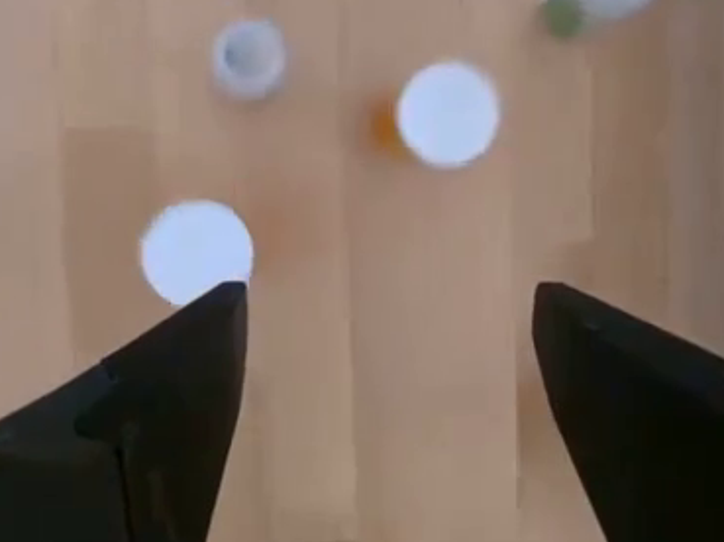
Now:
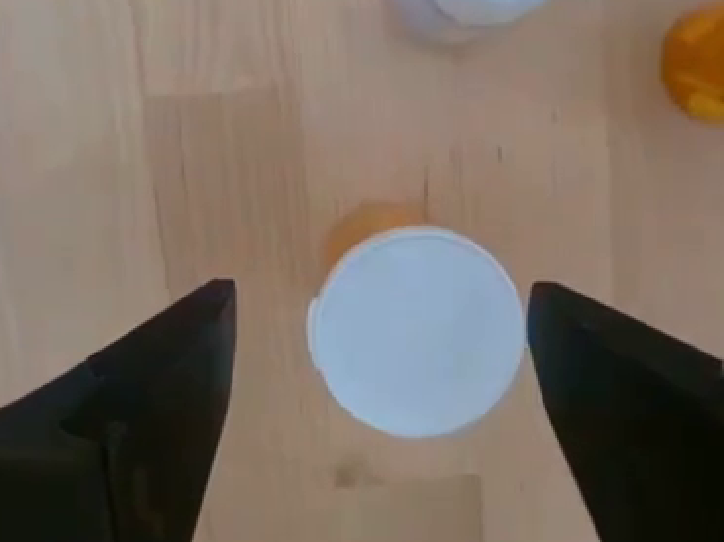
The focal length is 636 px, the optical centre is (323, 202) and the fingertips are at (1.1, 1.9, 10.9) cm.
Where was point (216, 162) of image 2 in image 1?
[104, 169]
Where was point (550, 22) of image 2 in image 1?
[301, 92]
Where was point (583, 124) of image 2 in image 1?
[326, 153]
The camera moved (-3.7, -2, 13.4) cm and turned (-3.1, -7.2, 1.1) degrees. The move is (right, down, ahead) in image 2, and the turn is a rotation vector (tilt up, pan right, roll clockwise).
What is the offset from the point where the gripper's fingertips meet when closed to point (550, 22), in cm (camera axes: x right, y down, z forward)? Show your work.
Same point in image 1: (301, 92)
Lens distortion: small
Without the rotation = (301, 92) rotated by (3.1, 7.2, -1.1) degrees = (379, 55)
Disparity in x = 379 - 550 = -171 px
Pixels from centre = 379 - 323 = 56 px
Depth = (focal length × move right - pixels from centre × move ahead) / disparity = (636 × (-3.7) - 56 × 13.4) / (-171) = (-2353.2 - 750.4) / (-171) = -3103.6 / (-171) = 18.1 cm
Right of the camera = (x - centre x) × depth / focal length = (550 - 323) × 18.1 / 636 = 6.5 cm
Down from the camera = (y - centre y) × depth / focal length = (22 - 202) × 18.1 / 636 = -5.1 cm
Offset = (right, down, depth) - fingertips = (6.5, -5.1, 18.1) - (1.1, 1.9, 10.9) = (5.4, -7.0, 7.2) cm
Between the fingers? no
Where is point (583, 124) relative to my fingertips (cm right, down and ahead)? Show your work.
Same point in image 1: (326, 153)
Lens distortion: small
Without the rotation = (326, 153) rotated by (3.1, 7.2, -1.1) degrees = (405, 117)
Disparity in x = 405 - 583 = -178 px
Pixels from centre = 405 - 323 = 82 px
Depth = (focal length × move right - pixels from centre × move ahead) / disparity = (636 × (-3.7) - 82 × 13.4) / (-178) = (-2353.2 - 1098.8) / (-178) = -3452 / (-178) = 19.4 cm
Right of the camera = (x - centre x) × depth / focal length = (583 - 323) × 19.4 / 636 = 7.9 cm
Down from the camera = (y - centre y) × depth / focal length = (124 - 202) × 19.4 / 636 = -2.4 cm
Offset = (right, down, depth) - fingertips = (7.9, -2.4, 19.4) - (1.1, 1.9, 10.9) = (6.8, -4.3, 8.5) cm
Between the fingers? no
